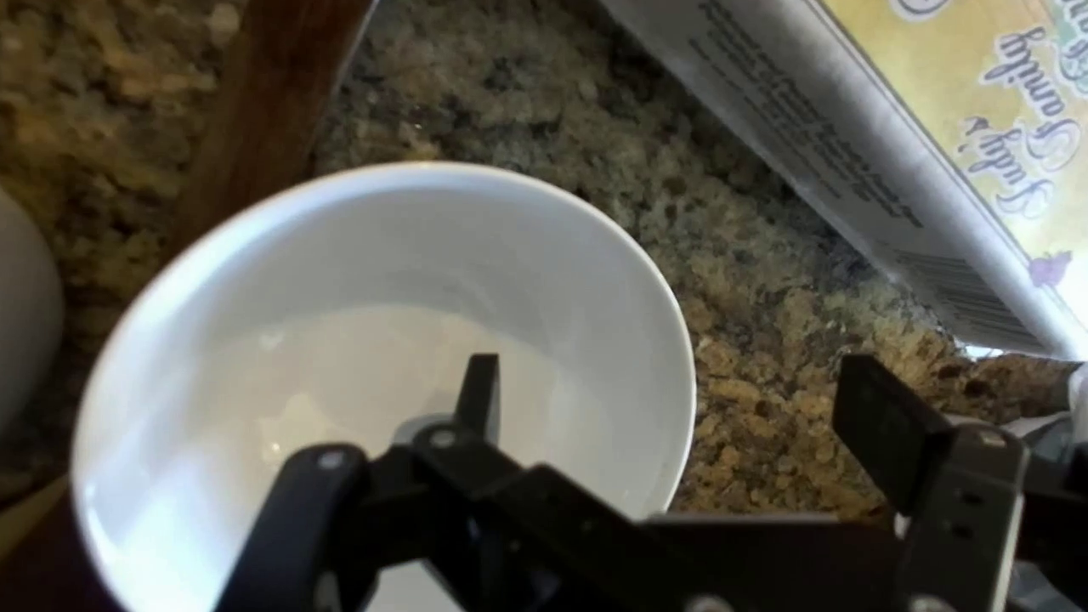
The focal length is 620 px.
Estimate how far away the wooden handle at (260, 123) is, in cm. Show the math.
Real span ≈ 2.4 cm
Edges: (215, 104), (311, 145)
Span in pixels = √((311 - 215)² + (145 - 104)²) = 104 px
Depth = focal length × real span / span in pixels = 620 × 2.4 / 104 = 14.3 cm
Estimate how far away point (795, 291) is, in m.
0.227
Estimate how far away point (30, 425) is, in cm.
16.8
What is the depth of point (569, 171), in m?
0.182
